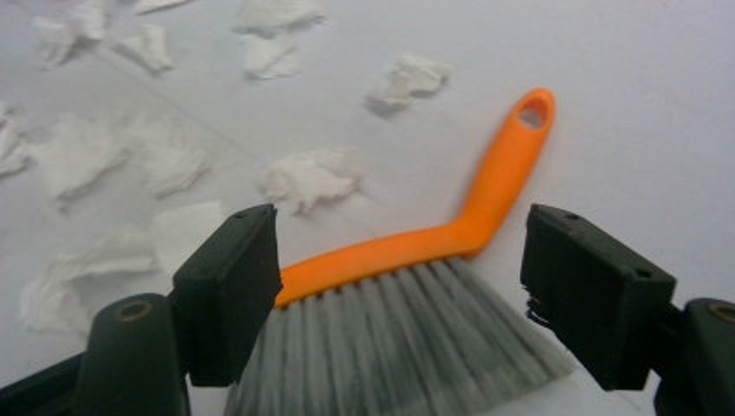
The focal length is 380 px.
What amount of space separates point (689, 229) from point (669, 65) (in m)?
0.116

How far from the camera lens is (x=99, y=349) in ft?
0.184

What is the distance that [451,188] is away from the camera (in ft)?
0.642

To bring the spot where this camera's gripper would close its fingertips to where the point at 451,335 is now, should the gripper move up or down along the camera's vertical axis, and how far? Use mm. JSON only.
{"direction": "down", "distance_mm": 42}

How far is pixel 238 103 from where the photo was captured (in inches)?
8.90

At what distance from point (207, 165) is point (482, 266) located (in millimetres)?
153

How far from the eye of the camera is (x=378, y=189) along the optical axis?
196 mm

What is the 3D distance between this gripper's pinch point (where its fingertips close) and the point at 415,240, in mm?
54

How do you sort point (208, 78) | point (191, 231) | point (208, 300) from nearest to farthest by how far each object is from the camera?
point (208, 300)
point (191, 231)
point (208, 78)

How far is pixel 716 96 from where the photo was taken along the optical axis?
8.71 inches

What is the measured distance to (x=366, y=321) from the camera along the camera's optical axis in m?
0.148

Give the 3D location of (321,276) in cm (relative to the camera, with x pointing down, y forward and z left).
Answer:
(2.9, 15.9, 1.9)

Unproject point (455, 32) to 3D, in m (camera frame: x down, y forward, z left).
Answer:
(-0.117, 0.249, -0.059)

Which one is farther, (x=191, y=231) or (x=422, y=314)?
(x=191, y=231)

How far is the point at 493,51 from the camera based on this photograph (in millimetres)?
241

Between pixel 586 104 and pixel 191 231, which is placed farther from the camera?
pixel 586 104

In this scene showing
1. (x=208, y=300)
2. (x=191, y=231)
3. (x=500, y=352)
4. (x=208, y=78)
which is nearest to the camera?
(x=208, y=300)

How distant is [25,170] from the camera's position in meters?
0.206

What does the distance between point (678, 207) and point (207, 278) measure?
22.3cm

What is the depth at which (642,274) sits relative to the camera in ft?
0.221

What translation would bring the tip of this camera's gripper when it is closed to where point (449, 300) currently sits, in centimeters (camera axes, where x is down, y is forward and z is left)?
(3.1, 3.8, -2.4)

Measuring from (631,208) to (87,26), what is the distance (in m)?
0.361

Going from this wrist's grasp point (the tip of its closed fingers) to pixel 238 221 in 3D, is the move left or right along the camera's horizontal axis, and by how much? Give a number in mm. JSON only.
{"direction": "left", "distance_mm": 39}

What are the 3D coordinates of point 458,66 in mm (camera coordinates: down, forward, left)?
(-88, 235, -57)

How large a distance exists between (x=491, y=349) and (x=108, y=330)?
118 mm

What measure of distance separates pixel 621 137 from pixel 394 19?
0.159 m
